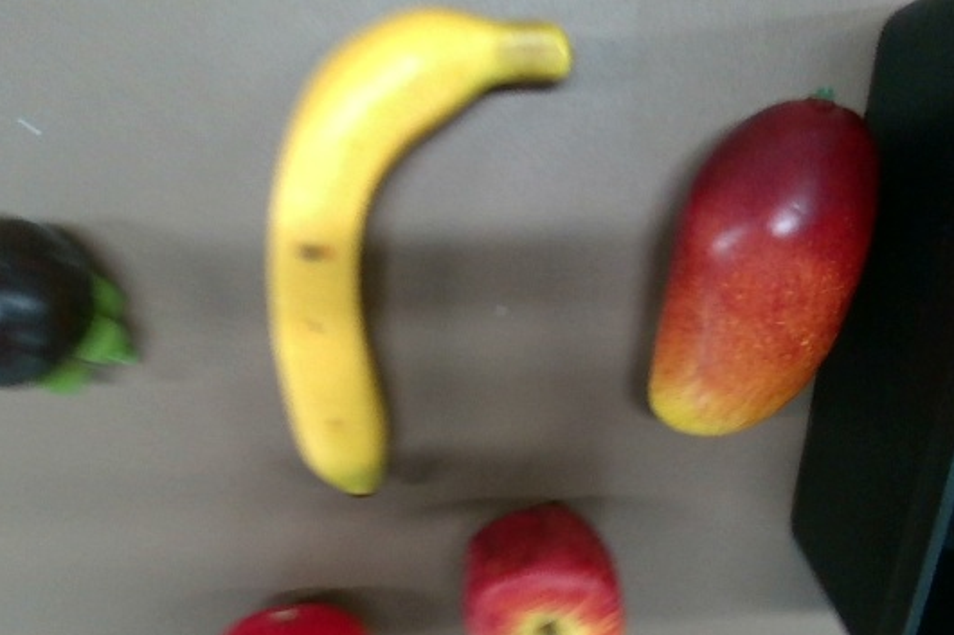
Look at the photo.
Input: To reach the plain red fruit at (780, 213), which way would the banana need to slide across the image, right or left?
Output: right
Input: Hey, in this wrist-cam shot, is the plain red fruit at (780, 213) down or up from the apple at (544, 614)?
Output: up
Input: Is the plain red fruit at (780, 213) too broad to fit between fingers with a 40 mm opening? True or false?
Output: true
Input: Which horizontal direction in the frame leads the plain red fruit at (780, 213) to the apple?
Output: left
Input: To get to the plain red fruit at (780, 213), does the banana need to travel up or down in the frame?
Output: down
